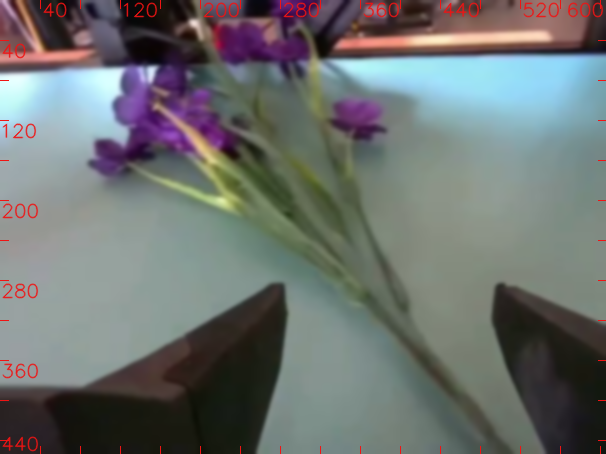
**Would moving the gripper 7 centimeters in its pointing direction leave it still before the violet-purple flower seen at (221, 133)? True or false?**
True.

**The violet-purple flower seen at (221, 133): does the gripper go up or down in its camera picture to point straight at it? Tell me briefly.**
Up, in the image.

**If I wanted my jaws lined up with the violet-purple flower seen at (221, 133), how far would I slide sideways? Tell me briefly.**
8.2 centimeters left or so.

